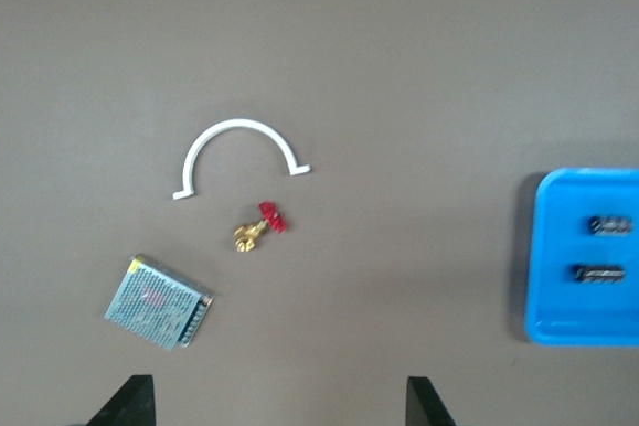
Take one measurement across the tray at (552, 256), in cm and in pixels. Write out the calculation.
Actual span ≈ 26.3 cm
Opposite edges: (590, 345), (592, 169)
Apparent span = √((592 − 590)² + (345 − 169)²) = 176 px
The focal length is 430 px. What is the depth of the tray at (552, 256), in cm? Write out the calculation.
Distance from the camera = focal length × actual span ÷ apparent span = 430 × 26.3 ÷ 176 = 64.3 cm
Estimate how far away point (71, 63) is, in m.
0.61
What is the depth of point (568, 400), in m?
0.69
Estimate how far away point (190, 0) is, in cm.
59.8
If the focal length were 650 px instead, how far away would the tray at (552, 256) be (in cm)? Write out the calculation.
Distance from the camera = focal length × actual span ÷ apparent span = 650 × 26.3 ÷ 176 = 97.1 cm
